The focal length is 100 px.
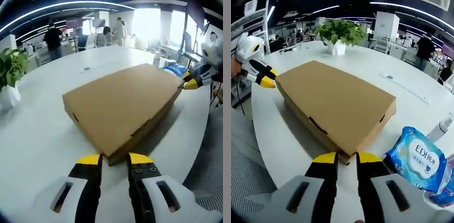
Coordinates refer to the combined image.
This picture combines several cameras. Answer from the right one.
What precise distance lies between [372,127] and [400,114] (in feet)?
0.667

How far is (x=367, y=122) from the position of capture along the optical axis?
0.438 ft

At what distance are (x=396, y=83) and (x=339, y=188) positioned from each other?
47.3 centimetres

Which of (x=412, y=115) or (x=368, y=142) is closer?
(x=368, y=142)

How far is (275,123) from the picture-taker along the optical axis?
0.763 ft

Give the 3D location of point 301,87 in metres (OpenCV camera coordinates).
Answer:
(-0.087, -0.050, 0.189)

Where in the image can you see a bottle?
(441, 128)

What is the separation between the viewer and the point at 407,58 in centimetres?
215.3

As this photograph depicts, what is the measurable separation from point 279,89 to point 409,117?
1.318ft

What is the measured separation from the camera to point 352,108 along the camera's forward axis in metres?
0.150

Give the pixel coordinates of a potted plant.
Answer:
(337, 32)

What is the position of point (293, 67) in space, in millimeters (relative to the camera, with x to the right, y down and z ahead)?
(-305, -271, 504)

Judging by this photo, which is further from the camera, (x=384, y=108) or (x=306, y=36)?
(x=306, y=36)

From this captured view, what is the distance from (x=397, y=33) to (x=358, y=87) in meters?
6.231

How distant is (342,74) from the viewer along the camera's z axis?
22.2 cm

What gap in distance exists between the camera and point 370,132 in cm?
12.4

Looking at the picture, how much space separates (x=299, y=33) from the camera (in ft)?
13.788

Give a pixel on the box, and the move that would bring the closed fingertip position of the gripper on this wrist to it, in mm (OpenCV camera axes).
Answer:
[337,104], offset (-25, -64, 28)

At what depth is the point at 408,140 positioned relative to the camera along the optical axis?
0.569ft

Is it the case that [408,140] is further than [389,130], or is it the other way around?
[389,130]
